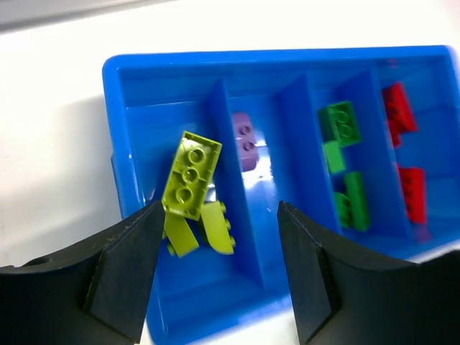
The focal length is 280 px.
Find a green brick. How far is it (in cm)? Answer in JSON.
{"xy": [331, 147], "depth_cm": 29.0}
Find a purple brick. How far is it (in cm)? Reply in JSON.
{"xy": [245, 138], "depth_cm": 27.2}
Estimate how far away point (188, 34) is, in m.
0.291
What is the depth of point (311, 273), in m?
0.089
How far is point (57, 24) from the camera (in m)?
0.252
